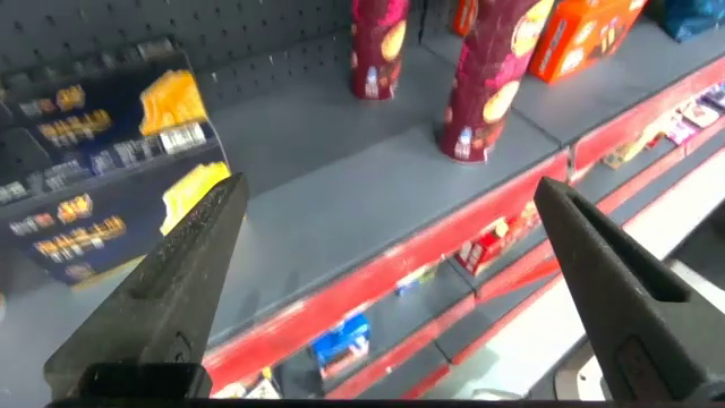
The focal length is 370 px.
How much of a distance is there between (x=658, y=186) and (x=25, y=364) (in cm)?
194.1

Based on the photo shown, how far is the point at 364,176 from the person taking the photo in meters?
0.417

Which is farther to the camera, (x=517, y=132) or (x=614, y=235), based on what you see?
(x=517, y=132)

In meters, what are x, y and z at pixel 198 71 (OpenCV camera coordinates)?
(-0.196, -0.162, 0.437)

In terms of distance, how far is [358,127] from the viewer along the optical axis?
46.8 cm

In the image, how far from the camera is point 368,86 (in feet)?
1.570

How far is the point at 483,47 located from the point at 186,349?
335mm

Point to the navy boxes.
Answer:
(102,181)

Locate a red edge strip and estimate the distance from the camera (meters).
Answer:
(374, 272), 0.356 meters

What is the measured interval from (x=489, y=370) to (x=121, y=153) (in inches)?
50.39

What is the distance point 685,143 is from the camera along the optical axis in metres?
1.115

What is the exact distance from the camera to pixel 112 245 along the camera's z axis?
0.304 meters

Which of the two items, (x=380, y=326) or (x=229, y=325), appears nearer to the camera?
(x=229, y=325)

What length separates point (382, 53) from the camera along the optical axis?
44.3 cm

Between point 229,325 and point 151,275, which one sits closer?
point 151,275

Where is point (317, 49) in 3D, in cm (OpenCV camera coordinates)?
(-6.4, -21.9, 50.9)

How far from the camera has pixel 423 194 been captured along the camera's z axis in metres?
0.407

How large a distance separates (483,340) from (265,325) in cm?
104.4

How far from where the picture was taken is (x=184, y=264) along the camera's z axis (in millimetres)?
84
